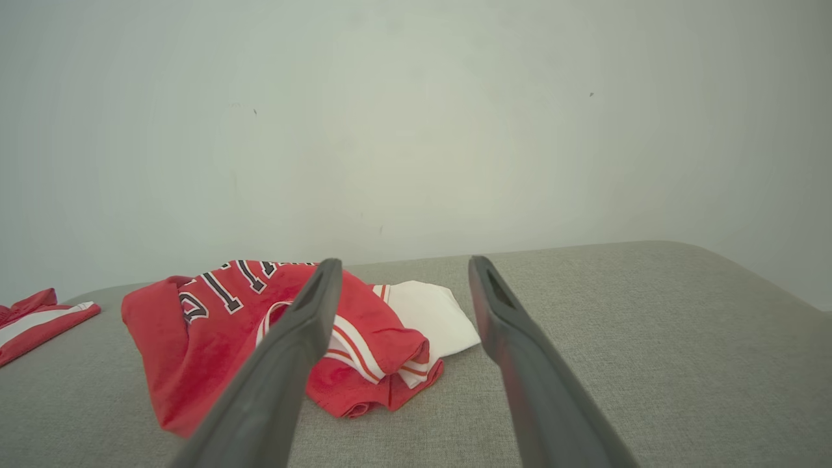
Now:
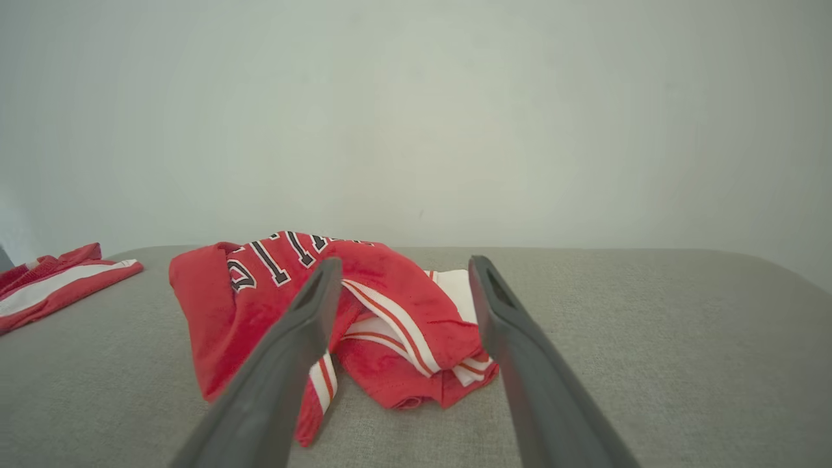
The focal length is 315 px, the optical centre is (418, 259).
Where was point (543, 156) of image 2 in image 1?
[486, 168]
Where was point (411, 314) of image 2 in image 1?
[356, 327]
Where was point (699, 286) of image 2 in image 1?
[628, 275]
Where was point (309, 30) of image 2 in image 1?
[255, 65]
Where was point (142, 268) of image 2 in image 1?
[99, 309]
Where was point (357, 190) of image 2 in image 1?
[315, 214]
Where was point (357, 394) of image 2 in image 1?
[312, 408]
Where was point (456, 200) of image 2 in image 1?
[412, 215]
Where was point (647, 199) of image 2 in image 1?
[585, 199]
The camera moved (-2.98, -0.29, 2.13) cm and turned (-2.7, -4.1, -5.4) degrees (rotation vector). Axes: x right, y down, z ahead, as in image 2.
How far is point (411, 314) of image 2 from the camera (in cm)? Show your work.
In image 1: (356, 327)
Lens distortion: small
Without the rotation = (356, 327) rotated by (2.7, 4.1, 5.4) degrees = (374, 306)
Shift in x = 374 − 411 = -37 px
Pixels from centre = 374 − 418 = -44 px
Depth = (focal length × move right − pixels from centre × move ahead) ÷ shift = (315 × (-2.98) − (-44) × 2.13) ÷ (-37) = (-938.7 − (-93.72)) ÷ (-37) = -844.98 ÷ (-37) = 22.8 cm
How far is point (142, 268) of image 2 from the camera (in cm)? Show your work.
In image 1: (99, 309)
Lens distortion: too large to triangulate
Estimated depth ≈ 44.4 cm
